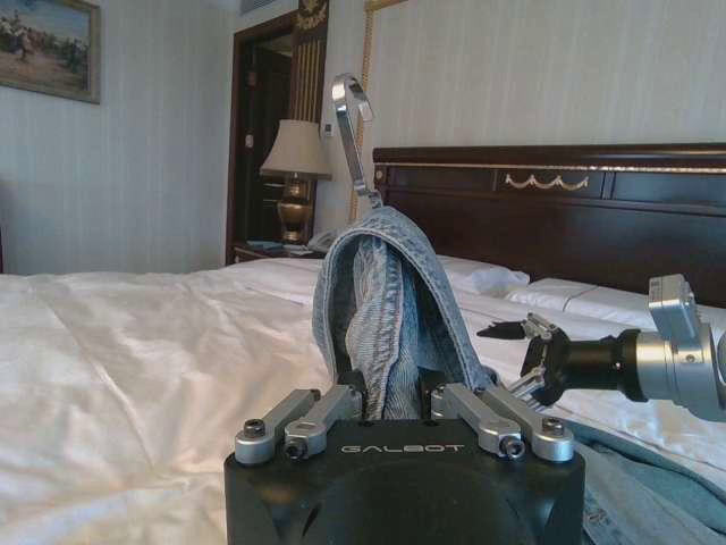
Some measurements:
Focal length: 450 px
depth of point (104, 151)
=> 305 centimetres
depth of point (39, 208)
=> 285 centimetres
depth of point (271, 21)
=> 316 centimetres
